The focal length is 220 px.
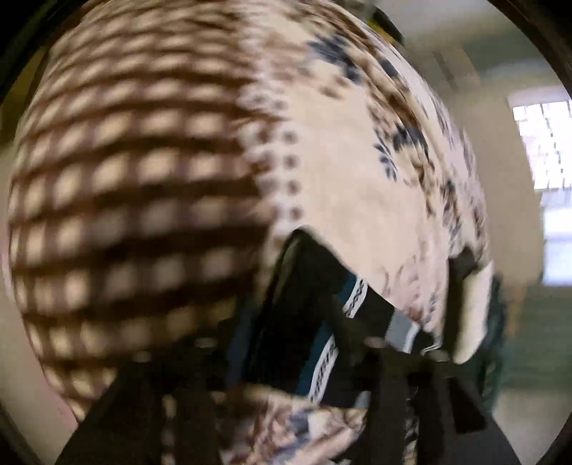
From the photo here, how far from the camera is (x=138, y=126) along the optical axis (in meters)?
0.091

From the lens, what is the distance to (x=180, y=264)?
107 millimetres

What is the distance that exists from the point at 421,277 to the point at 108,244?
0.345m

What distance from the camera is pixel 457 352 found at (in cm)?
38.5

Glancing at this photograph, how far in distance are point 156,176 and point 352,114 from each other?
193 mm

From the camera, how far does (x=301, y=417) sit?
0.493 feet

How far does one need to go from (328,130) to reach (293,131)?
40 millimetres

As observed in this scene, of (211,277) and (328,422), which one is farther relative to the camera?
(328,422)

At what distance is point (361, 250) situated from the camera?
0.188 metres

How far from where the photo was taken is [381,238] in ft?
0.676

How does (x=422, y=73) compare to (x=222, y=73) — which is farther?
(x=422, y=73)

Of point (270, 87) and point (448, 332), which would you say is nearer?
point (270, 87)

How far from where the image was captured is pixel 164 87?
9.7cm

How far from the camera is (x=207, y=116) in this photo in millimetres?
115

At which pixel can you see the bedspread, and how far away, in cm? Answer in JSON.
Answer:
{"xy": [357, 178], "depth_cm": 18.9}

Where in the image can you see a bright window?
(543, 142)

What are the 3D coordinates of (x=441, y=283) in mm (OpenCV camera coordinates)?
(296, 87, 347)

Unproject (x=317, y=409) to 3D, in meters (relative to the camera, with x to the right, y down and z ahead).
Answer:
(0.025, 0.161, 0.161)

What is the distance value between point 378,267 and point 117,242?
0.212 metres
